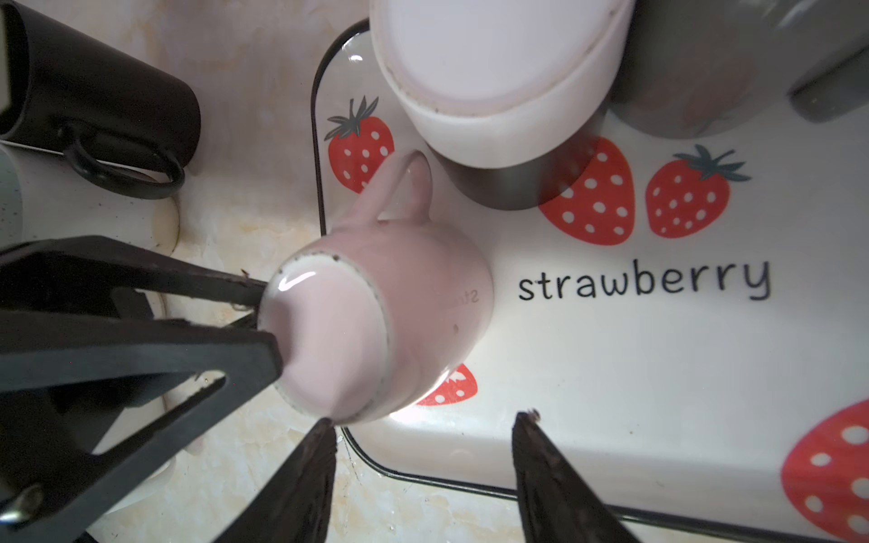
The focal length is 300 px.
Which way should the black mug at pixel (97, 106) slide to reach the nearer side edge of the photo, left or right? left
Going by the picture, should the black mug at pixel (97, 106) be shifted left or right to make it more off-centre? left
